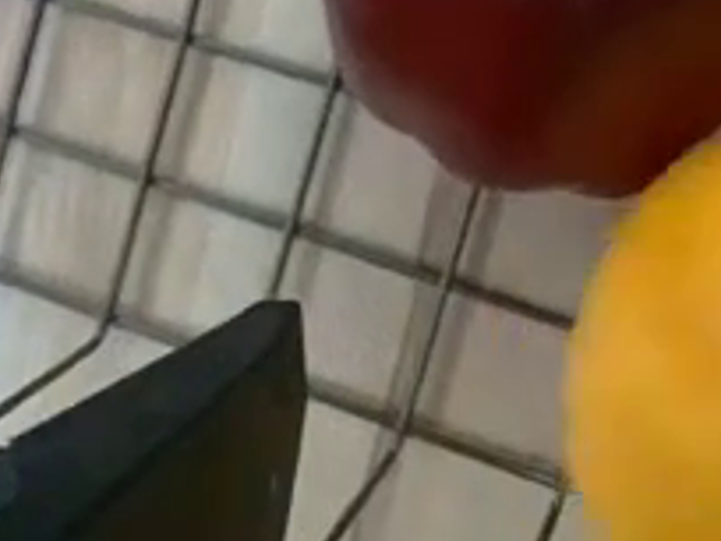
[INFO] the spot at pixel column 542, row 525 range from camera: 19cm
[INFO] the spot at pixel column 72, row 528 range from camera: 7cm
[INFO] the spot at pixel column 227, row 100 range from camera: 20cm
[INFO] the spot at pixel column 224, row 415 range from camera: 9cm
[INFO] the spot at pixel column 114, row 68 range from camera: 21cm
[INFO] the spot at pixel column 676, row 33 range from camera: 12cm
